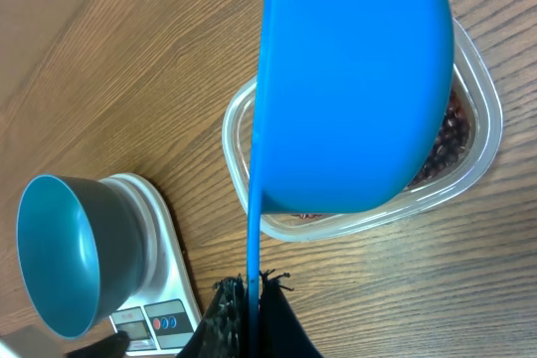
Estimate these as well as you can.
1. left or right to line up w/ the scale seen at (158, 316)?
left
2. Which side of the fingers is the blue scoop seen at (357, 54) on, and how far over?
23 mm right
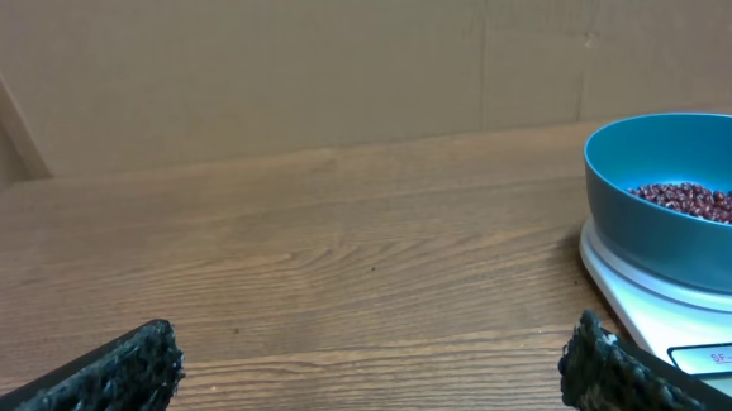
3. left or right to line up w/ the bowl seen at (714, 151)?
right
4. Which side of the fingers is the scale seen at (712, 331) on, and how far over?
208 mm right
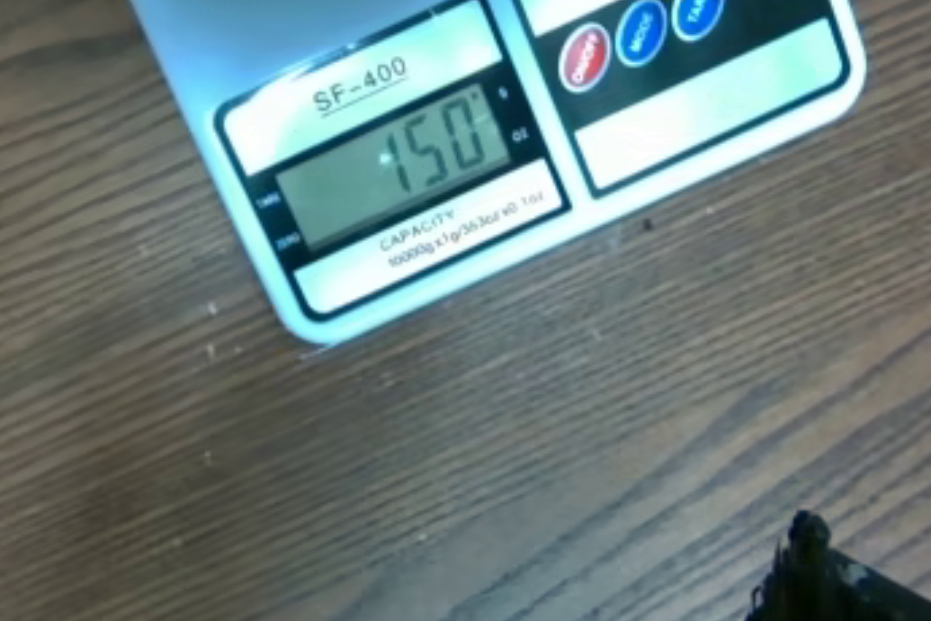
5. left or right to line up w/ the display seen at (419, 155)?
right
6. Which side of the fingers is the white scale seen at (465, 79) on, and how far over?
24 mm right
